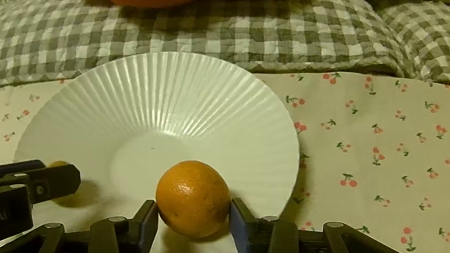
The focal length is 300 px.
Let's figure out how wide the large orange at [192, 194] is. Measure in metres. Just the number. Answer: 0.037
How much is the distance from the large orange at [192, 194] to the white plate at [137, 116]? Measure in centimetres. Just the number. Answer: 14.8
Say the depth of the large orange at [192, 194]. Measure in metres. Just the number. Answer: 0.131
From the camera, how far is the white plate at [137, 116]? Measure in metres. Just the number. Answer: 0.263
